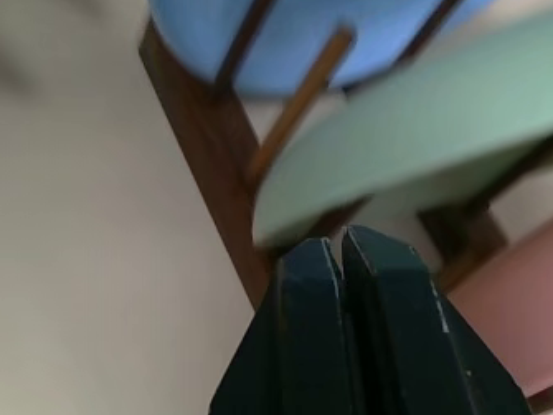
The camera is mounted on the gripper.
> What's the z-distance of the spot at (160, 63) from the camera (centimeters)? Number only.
26.3
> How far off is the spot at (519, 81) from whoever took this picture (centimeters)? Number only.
12.1
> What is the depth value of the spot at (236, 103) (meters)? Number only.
0.261
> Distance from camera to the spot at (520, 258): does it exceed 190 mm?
no
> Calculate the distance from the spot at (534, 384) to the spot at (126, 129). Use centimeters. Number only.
18.8
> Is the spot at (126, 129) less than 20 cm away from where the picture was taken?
no
